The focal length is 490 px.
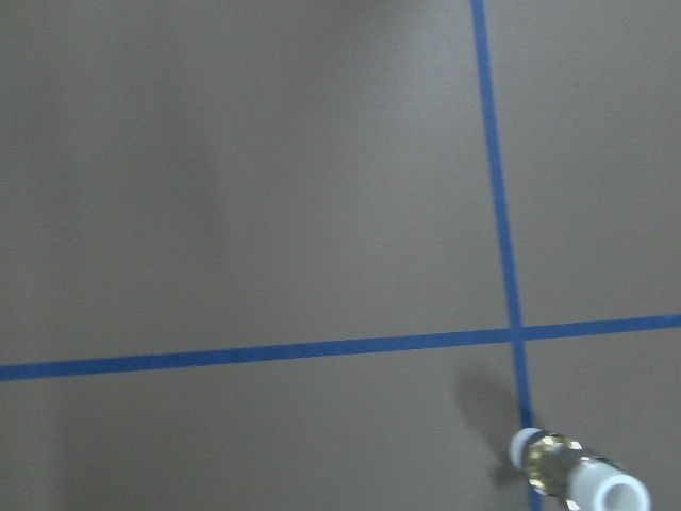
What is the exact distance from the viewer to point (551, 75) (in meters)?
0.382

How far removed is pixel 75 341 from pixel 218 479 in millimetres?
136

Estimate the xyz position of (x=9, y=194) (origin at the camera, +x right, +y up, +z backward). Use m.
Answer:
(-0.227, 0.043, -0.337)

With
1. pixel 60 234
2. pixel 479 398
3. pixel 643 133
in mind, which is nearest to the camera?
pixel 60 234

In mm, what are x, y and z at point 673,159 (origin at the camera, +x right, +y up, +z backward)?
(263, 78, -389)

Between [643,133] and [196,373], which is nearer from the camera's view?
[196,373]

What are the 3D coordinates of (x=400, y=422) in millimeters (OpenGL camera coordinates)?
(43, -118, -356)

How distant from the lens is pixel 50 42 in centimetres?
34.5

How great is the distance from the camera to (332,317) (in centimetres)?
35.5

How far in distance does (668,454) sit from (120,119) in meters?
0.476

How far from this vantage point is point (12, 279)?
13.14 inches

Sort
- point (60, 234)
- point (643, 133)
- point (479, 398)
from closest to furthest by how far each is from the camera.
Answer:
point (60, 234)
point (479, 398)
point (643, 133)

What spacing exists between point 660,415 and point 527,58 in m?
0.293

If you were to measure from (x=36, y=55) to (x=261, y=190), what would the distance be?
181 millimetres

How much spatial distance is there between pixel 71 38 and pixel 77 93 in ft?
0.129

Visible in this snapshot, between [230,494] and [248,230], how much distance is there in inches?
7.22

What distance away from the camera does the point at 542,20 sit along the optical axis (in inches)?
15.14

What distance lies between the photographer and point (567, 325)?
14.68 inches

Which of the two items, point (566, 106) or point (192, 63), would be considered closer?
point (192, 63)

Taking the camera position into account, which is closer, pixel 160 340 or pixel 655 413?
pixel 160 340

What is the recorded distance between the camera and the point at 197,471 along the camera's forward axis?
339 mm

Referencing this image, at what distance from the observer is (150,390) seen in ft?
1.113

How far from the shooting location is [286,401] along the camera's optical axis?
34.8cm
